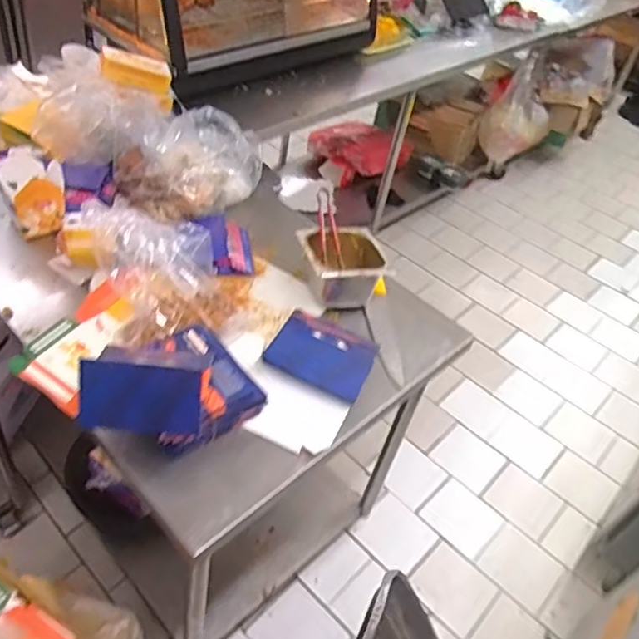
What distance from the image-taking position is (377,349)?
3.768 feet

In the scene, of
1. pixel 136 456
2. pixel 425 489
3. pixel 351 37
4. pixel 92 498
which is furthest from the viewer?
pixel 351 37

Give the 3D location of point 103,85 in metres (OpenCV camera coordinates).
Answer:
(-0.522, -0.567, 1.404)

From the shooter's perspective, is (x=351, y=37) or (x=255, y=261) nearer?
(x=255, y=261)

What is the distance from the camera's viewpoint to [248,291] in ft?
3.974

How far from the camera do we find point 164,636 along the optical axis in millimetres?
1504

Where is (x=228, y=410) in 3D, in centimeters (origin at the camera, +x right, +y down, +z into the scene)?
(-14.0, 13.9, 91.6)

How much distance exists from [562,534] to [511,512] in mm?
156

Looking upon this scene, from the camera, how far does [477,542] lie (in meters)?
1.885

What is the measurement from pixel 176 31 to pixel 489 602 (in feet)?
5.931

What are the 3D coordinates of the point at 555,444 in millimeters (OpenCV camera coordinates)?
(830, 444, 2226)

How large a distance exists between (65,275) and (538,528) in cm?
159.9

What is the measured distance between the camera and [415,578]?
1.776 m

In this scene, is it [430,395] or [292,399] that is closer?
[292,399]

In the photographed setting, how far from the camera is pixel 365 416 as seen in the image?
1.045 m

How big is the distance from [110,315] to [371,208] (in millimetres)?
2000

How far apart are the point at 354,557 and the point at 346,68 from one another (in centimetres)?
169.4

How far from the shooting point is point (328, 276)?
1150mm

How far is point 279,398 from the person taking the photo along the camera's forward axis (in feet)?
3.436

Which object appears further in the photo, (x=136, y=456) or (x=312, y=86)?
(x=312, y=86)

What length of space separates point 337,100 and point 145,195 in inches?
41.04

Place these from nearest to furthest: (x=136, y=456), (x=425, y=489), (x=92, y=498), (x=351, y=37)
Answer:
(x=136, y=456)
(x=92, y=498)
(x=425, y=489)
(x=351, y=37)

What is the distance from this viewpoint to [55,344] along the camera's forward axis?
3.378ft
